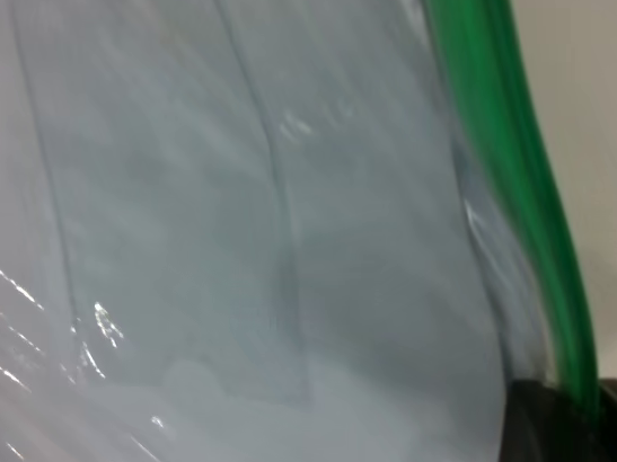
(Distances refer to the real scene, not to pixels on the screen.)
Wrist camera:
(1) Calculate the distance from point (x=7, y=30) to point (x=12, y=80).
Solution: 1.2 cm.
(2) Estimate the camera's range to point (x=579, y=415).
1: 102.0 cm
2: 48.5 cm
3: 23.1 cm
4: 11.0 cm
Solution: 4
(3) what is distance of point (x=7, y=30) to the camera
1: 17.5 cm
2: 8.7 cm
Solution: 1
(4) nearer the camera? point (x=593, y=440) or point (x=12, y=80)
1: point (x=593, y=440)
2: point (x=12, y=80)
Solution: 1
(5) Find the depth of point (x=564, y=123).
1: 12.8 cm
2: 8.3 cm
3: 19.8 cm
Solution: 3
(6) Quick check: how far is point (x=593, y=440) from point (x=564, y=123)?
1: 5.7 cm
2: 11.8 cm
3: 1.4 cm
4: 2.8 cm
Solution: 2
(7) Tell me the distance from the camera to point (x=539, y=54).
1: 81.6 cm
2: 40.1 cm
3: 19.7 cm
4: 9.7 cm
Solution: 3
